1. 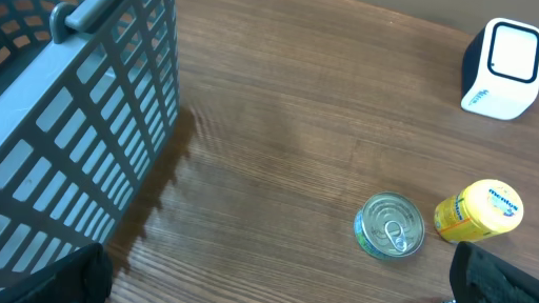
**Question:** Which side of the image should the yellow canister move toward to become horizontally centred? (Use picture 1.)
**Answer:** left

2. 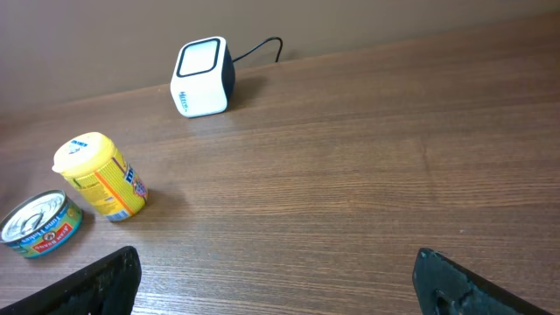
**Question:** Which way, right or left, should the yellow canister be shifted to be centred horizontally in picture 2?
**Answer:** right

